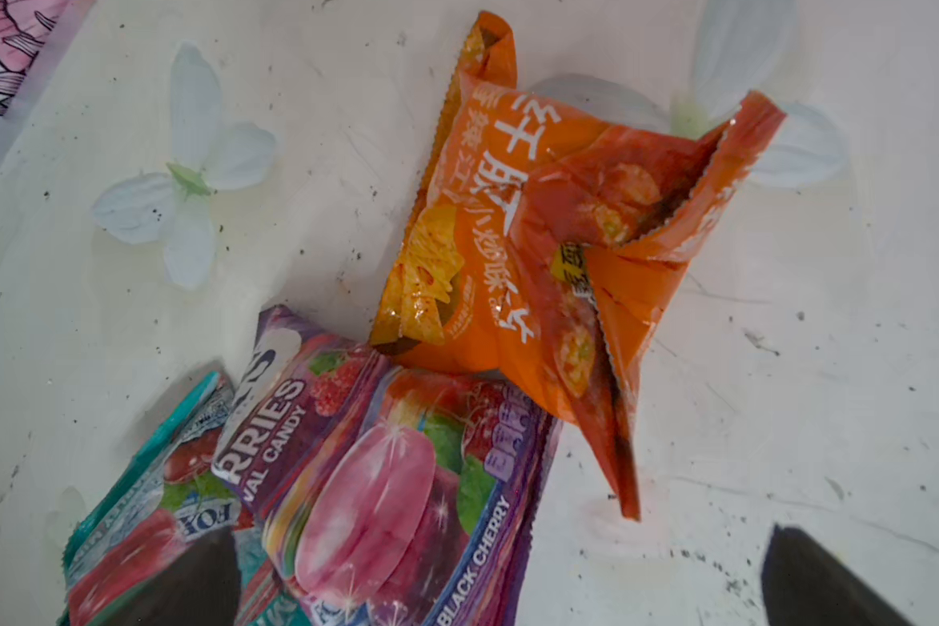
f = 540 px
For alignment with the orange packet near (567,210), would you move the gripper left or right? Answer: right
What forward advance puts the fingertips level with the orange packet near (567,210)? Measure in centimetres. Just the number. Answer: 6.6
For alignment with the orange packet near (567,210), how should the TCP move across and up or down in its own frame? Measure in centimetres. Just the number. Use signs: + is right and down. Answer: [1.9, -3.5]
